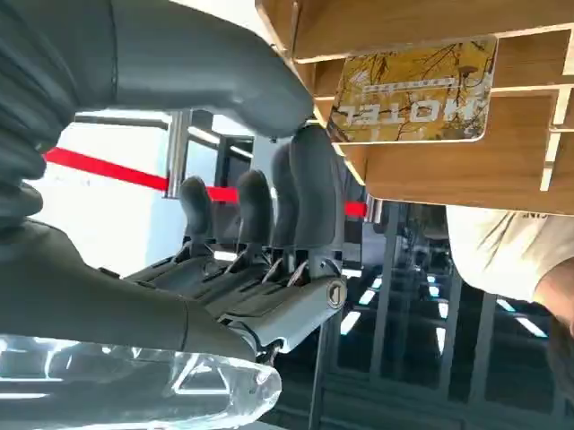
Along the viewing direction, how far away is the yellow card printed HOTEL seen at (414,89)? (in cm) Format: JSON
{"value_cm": 13.0}
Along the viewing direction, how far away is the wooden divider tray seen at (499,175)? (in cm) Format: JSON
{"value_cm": 20.0}
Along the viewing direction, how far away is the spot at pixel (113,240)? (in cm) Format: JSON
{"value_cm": 320.6}
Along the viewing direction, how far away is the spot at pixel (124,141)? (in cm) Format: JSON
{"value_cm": 326.3}
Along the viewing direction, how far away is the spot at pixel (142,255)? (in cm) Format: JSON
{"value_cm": 320.4}
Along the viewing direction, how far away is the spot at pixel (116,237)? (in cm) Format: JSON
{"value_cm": 321.0}
